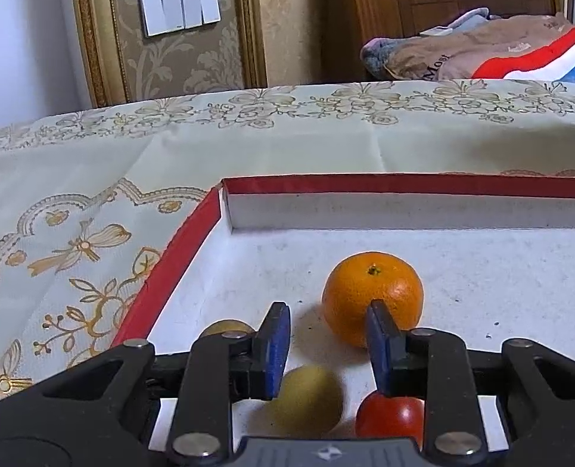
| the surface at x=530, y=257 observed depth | 0.219 m |
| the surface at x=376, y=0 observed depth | 1.026 m |
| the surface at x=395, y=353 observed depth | 0.103 m |
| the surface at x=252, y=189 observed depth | 0.252 m |
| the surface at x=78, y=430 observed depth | 0.063 m |
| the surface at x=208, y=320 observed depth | 0.211 m |
